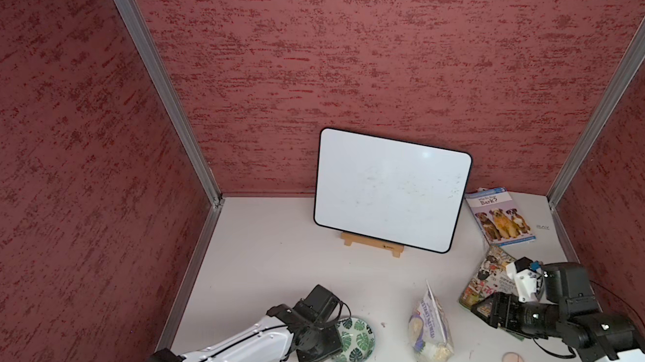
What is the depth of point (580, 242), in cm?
112.6
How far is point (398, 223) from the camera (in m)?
0.985
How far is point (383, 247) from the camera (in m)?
1.037
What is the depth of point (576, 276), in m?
0.558
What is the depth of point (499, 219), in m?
1.146
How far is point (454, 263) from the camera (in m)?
1.067
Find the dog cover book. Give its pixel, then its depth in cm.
(502, 223), 113.1 cm
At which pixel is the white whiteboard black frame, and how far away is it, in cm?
(406, 196), 97.5 cm
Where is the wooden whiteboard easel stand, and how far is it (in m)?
(397, 251), 1.051 m
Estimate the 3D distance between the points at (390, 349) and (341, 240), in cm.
36.2
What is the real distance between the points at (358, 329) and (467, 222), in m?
0.519
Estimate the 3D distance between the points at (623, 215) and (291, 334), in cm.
90.1
